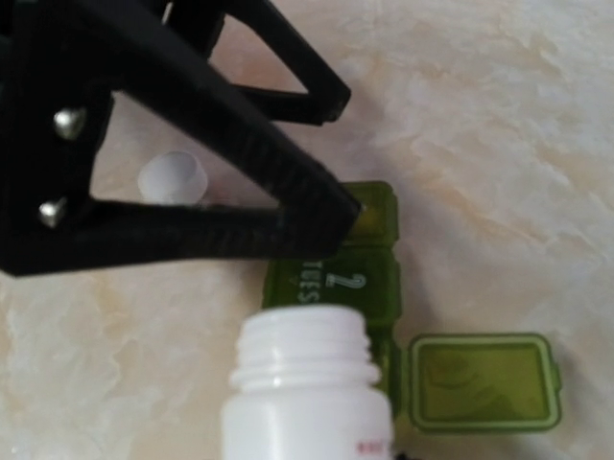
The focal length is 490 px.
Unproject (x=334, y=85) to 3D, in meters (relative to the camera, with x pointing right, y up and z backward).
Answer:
(0.013, 0.057, -0.187)

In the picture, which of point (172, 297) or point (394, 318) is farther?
point (172, 297)

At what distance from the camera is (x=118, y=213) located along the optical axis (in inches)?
4.20

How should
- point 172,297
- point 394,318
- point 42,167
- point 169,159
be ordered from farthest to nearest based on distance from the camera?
point 169,159
point 172,297
point 394,318
point 42,167

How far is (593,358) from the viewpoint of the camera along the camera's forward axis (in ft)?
0.463

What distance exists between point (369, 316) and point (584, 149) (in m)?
0.138

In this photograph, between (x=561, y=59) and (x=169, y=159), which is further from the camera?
(x=561, y=59)

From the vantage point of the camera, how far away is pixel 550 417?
11.4 centimetres

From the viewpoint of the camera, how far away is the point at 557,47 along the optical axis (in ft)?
0.827

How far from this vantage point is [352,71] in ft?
0.866

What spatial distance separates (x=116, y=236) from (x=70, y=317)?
0.105 meters

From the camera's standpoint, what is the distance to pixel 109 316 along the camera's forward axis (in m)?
0.184

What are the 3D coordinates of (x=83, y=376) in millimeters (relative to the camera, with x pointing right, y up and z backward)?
(-81, -54, -168)

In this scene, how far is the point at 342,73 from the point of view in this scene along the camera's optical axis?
0.264 meters

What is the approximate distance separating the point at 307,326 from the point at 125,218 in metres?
0.049

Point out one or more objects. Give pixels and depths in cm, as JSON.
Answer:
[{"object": "bottle cap", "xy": [172, 177], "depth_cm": 21.3}, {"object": "pill bottle", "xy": [306, 384], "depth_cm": 8.3}]

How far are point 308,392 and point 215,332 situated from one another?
96mm

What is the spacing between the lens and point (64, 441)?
0.499 feet
